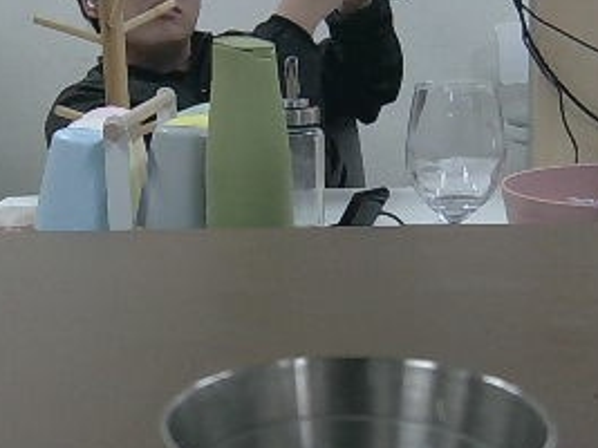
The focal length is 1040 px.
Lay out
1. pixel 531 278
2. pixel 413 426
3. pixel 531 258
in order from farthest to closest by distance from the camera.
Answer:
1. pixel 531 258
2. pixel 531 278
3. pixel 413 426

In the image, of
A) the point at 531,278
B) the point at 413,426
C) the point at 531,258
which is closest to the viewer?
the point at 413,426

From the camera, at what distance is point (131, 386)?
0.462 metres

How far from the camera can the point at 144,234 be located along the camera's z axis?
29.47 inches

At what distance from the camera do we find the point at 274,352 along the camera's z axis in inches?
19.57

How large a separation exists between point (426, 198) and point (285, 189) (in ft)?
0.362

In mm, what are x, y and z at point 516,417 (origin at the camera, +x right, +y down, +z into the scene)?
(31, 27, 147)

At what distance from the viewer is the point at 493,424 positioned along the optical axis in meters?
0.150

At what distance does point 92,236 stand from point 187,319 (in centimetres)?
21.6

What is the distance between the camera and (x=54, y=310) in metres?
0.574

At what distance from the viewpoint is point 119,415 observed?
428mm

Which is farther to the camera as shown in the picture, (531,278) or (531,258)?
(531,258)

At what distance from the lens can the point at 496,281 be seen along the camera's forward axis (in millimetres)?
603

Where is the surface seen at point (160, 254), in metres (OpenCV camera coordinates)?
(-0.092, 0.020, 0.689)

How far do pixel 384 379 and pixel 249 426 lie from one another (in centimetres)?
2.6

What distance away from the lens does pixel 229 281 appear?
0.623 metres

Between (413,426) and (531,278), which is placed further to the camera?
(531,278)

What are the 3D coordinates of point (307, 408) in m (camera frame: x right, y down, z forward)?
(0.001, 0.029, 0.164)

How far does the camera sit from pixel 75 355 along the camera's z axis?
0.504m

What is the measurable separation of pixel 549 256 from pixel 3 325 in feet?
1.079

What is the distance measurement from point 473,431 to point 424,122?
2.173 ft

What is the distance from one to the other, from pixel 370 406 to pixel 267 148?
0.636 m
